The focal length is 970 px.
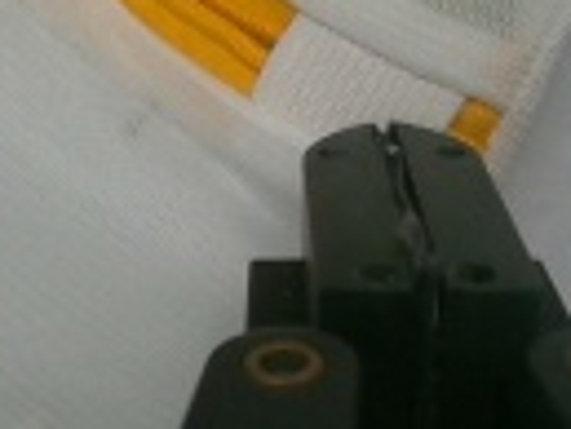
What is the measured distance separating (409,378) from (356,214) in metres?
0.014

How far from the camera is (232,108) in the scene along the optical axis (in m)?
0.101

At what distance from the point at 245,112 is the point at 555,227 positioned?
0.123 feet

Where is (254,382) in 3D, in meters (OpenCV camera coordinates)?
(-0.002, 0.011, 0.066)

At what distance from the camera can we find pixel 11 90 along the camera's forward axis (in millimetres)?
118

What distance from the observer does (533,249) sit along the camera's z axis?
0.354 feet

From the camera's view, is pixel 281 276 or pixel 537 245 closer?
pixel 281 276

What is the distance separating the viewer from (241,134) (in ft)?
0.330

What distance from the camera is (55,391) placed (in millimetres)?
100

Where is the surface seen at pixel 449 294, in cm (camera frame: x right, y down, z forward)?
(1.2, 0.6, 7.2)

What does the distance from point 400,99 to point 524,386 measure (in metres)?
0.040

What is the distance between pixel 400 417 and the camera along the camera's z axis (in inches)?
2.97

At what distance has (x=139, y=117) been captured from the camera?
10.6cm

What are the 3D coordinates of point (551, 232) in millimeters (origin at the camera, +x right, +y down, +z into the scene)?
(30, 2, 109)

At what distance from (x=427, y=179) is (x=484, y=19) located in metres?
0.028

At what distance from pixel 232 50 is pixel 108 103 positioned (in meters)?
0.016

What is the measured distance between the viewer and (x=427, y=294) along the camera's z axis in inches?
2.88

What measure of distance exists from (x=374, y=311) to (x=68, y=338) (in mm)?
40

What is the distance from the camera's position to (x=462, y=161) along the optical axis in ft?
0.287
